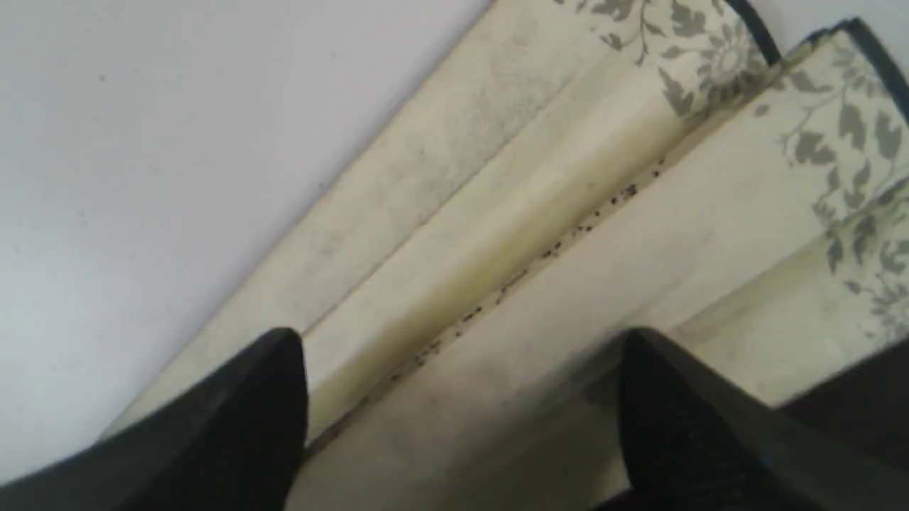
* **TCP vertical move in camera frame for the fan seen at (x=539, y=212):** Up
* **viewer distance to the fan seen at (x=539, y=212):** 13.4 cm
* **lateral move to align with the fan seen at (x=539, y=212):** Right 1.7 cm
